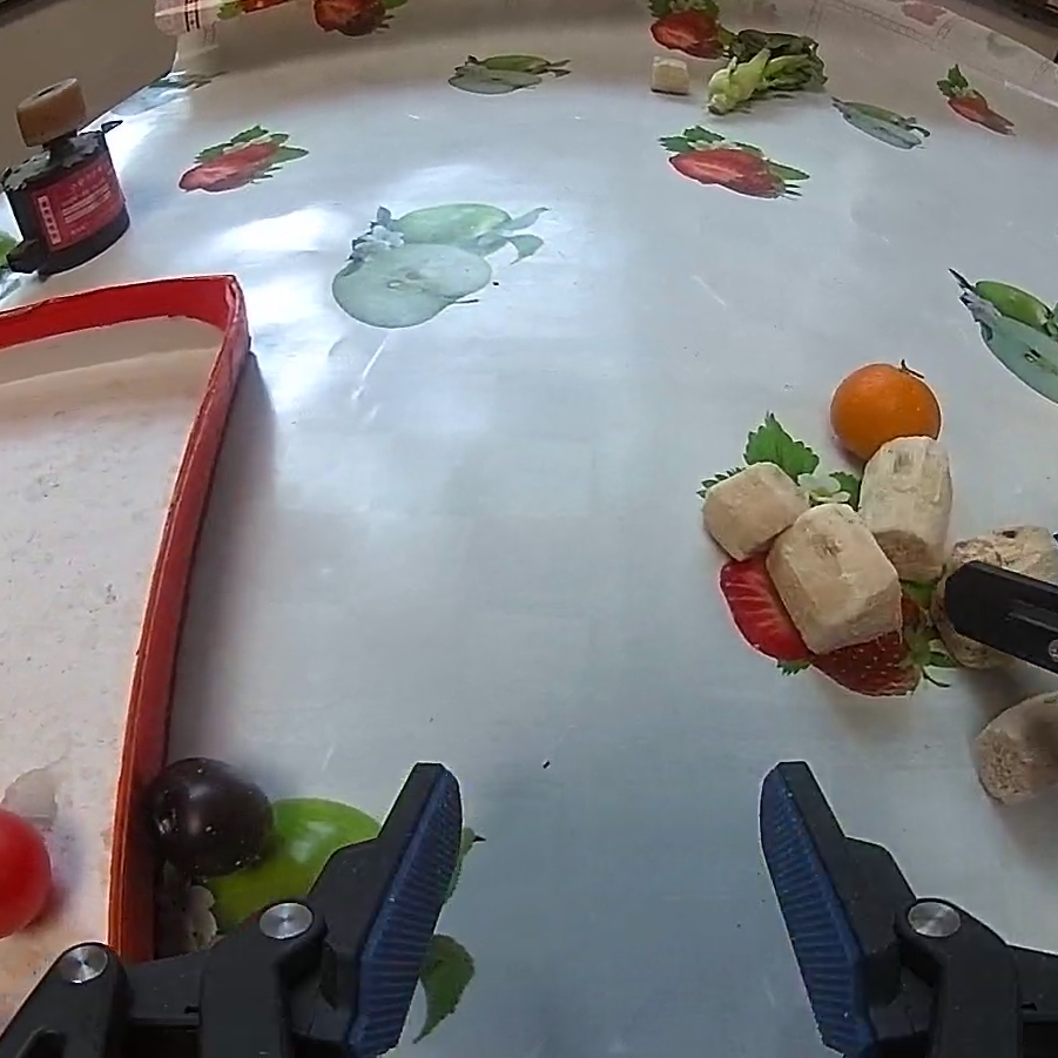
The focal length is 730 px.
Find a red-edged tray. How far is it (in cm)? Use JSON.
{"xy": [14, 551], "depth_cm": 16.5}
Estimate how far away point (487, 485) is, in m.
0.198
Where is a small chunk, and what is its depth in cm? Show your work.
Location: (746, 509)
Edges: (714, 539), (786, 474)
Apparent size = √((786 - 714)² + (539 - 474)²) = 97 px
True size ≈ 2.5 cm
Distance = focal length × true size / apparent size = 730 × 2.5 / 97 = 18.8 cm
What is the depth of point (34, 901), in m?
0.109
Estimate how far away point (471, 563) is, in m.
0.184
